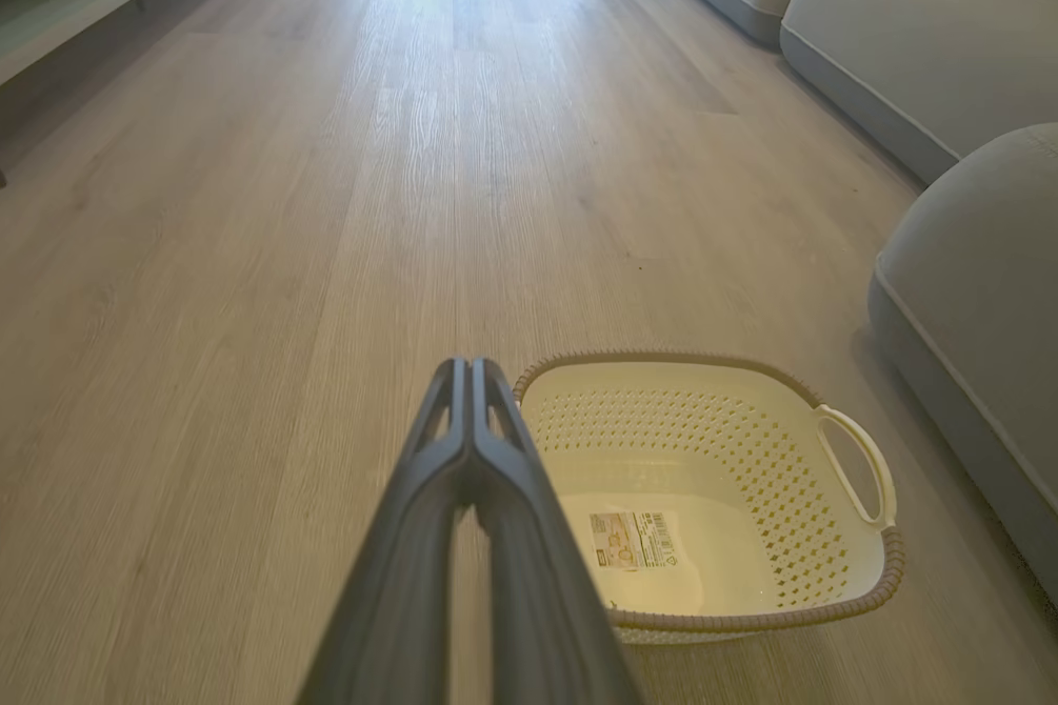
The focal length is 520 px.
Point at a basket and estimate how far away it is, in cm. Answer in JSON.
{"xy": [733, 543], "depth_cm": 52.3}
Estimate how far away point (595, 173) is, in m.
1.06
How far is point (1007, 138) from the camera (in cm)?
53.7
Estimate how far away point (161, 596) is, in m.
0.47
